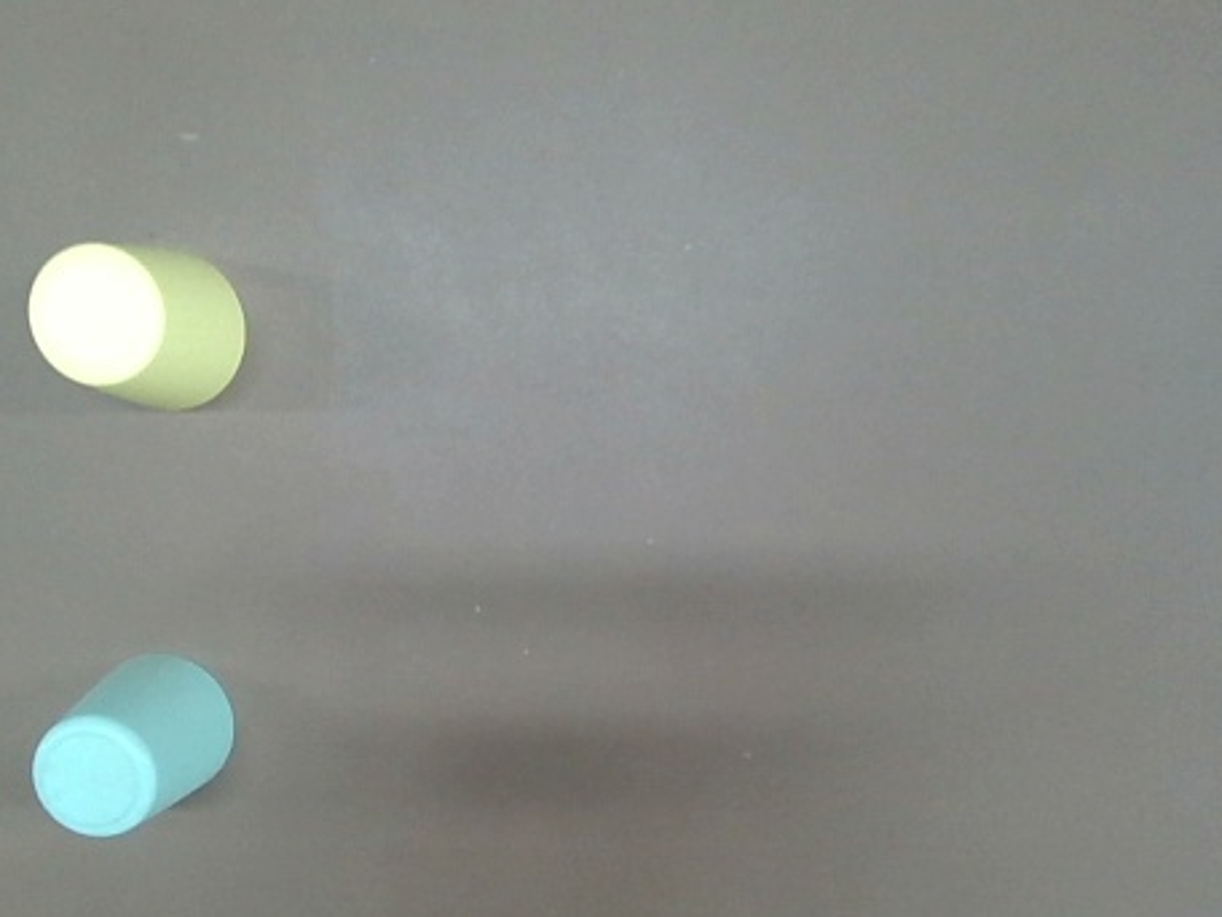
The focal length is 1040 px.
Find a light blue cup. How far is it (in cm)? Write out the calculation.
Position in the image: (148, 733)
Edge pixels: (60, 819), (211, 678)
Apparent size = sqrt((211 - 60)**2 + (819 - 678)**2) = 207 px
Real size ~ 9.9 cm
Depth = focal length * real size / apparent size = 1040 * 9.9 / 207 = 49.7 cm
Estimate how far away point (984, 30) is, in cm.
46.3
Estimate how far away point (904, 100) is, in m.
0.469
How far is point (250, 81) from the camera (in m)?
0.480
